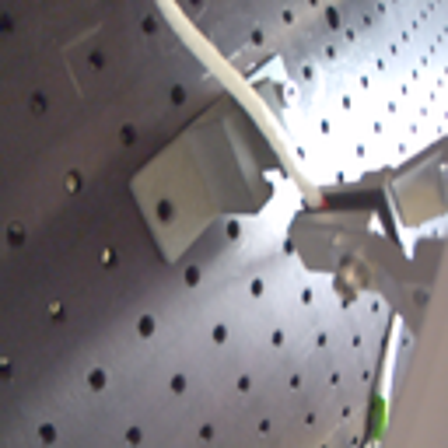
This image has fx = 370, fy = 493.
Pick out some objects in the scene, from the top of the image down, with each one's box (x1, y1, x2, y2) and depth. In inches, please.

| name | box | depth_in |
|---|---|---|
| metal bracket | [130, 56, 298, 262] | 5.5 |
| green and white pen | [371, 315, 402, 448] | 9.2 |

